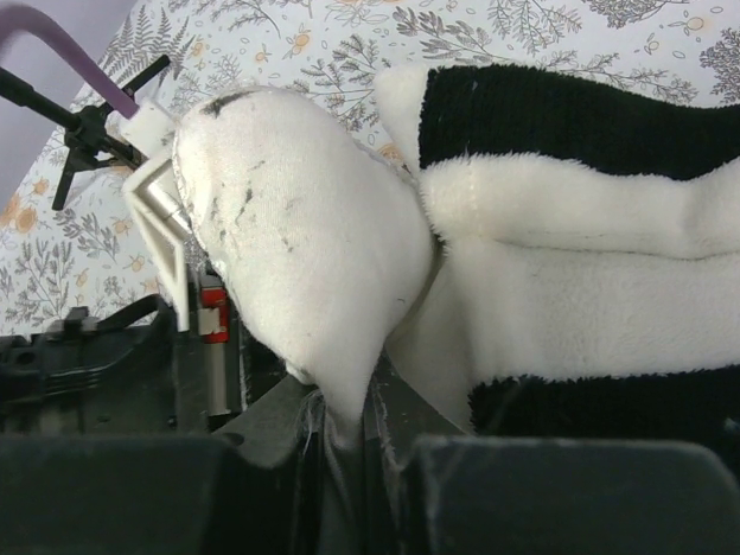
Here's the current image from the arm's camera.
Next: depth of the fluffy pillowcase at (648, 230) minus depth of the pillow at (304, 242). 0.035 m
